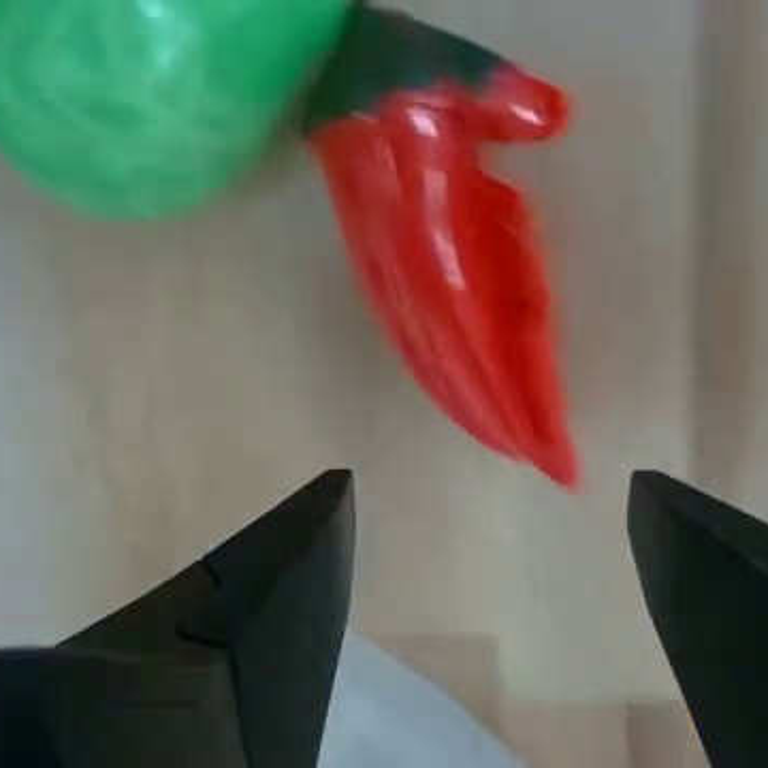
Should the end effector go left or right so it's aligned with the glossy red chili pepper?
left
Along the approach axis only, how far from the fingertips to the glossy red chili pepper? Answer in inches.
1.0 inches
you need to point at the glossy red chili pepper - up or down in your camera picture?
up
